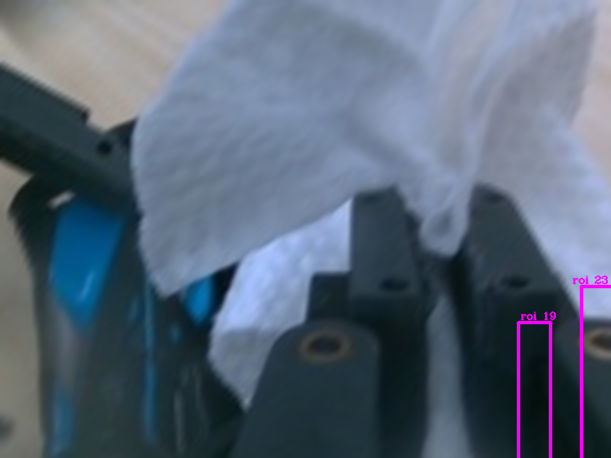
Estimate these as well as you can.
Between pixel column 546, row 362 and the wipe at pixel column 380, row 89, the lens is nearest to pixel column 546, row 362.
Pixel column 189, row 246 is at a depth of 11 cm.
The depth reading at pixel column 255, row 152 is 11 cm.
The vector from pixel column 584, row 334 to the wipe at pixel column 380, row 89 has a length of 5 cm.
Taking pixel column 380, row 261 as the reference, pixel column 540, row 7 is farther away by 3 cm.
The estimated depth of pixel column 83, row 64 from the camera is 23 cm.
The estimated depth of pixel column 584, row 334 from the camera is 7 cm.
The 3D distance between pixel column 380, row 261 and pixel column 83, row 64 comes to 18 cm.
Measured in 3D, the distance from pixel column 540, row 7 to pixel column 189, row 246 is 7 cm.
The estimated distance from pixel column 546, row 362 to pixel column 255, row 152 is 5 cm.
